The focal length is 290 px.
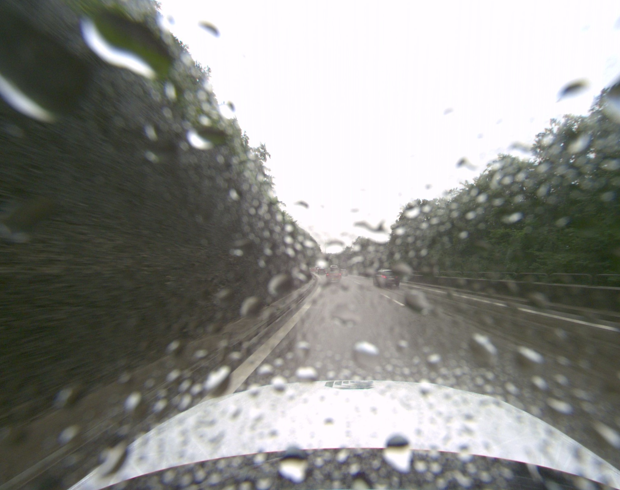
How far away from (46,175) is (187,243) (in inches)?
120

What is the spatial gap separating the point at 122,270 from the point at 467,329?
23.0 feet

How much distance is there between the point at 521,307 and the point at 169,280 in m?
11.2

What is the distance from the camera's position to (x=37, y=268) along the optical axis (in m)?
3.62

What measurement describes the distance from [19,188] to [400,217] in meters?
64.2

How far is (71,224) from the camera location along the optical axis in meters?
4.19

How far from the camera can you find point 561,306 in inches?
354

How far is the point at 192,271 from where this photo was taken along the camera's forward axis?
22.3ft

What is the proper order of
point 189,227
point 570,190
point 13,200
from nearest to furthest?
point 13,200, point 189,227, point 570,190

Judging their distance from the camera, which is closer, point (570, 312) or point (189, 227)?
point (189, 227)

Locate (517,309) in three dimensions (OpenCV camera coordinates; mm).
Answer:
(7483, 2280, 9657)

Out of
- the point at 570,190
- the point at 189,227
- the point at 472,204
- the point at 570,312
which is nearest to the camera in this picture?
the point at 189,227

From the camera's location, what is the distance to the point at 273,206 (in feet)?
66.4

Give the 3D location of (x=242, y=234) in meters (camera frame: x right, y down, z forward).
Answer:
(-2.37, -0.34, 11.19)

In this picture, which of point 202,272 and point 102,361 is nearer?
point 102,361

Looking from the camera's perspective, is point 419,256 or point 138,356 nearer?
point 138,356

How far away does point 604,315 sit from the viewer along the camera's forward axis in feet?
23.6

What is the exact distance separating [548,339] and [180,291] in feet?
24.6

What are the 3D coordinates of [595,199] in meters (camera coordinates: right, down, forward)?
(20.03, -3.22, 18.69)

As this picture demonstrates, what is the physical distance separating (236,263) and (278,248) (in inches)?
321

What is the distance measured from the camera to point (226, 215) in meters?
10.1

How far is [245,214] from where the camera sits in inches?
490

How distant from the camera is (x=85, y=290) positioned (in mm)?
4064
